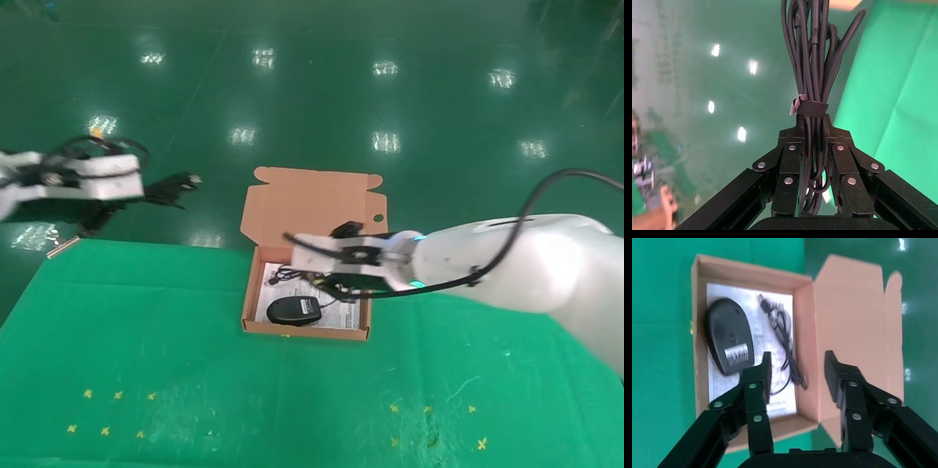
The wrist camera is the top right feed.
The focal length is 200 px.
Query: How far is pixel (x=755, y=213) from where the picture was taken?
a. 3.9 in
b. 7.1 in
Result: a
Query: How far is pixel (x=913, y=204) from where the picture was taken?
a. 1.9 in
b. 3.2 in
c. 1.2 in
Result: b
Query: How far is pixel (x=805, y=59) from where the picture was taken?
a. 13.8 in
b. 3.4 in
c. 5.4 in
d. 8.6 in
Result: c
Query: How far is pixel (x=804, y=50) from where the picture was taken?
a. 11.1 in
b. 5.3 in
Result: b
